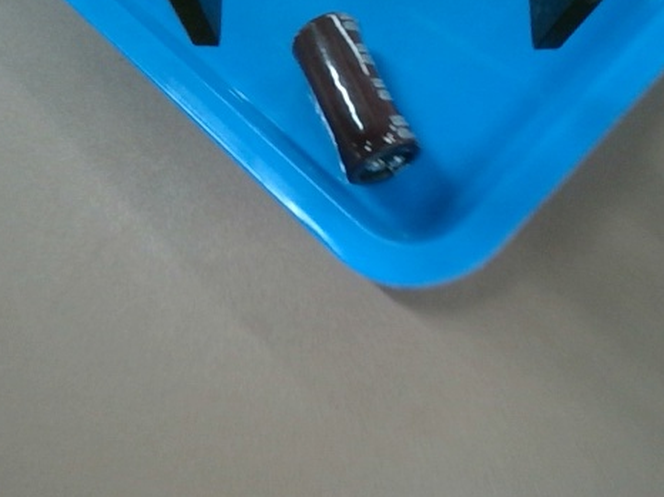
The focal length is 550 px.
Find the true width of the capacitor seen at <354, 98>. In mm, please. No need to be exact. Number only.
25
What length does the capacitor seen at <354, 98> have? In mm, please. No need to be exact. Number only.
69
